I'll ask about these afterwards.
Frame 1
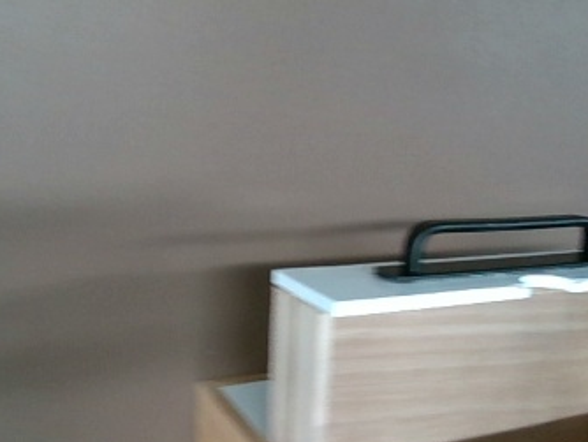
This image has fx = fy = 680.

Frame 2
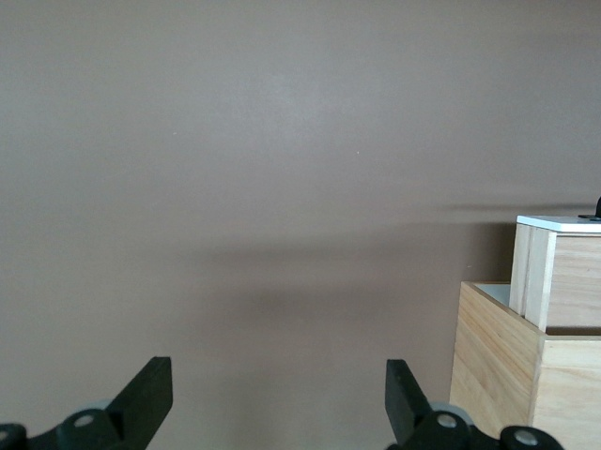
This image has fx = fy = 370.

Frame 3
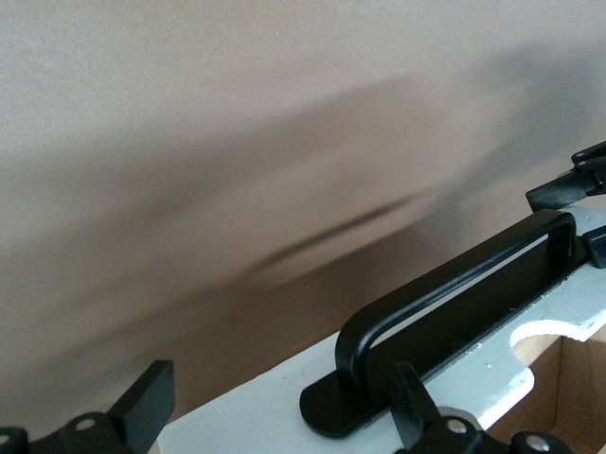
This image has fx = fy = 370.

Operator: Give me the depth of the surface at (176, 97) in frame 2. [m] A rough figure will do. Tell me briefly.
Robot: Maybe 0.52 m.
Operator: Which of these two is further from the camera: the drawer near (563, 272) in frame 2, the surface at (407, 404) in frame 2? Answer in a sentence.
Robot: The drawer near (563, 272) in frame 2 is further.
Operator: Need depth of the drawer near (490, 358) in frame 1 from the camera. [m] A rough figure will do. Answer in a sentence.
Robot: That's 0.53 m.
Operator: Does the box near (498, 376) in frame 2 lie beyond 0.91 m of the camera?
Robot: No
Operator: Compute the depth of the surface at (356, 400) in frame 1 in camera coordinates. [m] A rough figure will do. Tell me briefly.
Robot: Roughly 0.48 m.
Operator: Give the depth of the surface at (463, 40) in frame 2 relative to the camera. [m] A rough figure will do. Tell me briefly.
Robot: Roughly 0.51 m from the viewpoint.
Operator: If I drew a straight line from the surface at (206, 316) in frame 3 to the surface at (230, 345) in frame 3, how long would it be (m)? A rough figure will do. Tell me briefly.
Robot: Roughly 0.04 m.
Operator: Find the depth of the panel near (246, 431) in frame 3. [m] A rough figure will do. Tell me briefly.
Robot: 0.16 m or so.
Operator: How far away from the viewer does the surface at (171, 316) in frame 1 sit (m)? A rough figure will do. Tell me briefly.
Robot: Depth: 0.53 m.
